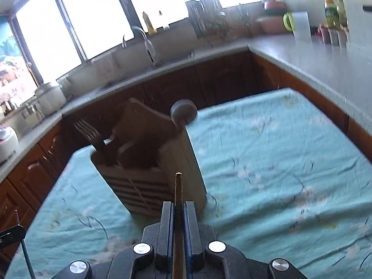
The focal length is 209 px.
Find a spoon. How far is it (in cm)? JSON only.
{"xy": [184, 113], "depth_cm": 27.0}
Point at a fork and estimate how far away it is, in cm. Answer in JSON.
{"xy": [90, 131], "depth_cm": 31.8}
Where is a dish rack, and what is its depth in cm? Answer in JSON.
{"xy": [205, 16], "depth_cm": 128.2}
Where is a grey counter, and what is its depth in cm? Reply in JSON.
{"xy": [323, 64], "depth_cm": 50.1}
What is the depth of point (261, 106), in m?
0.520
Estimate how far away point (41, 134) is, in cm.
120.9
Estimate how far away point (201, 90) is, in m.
1.265
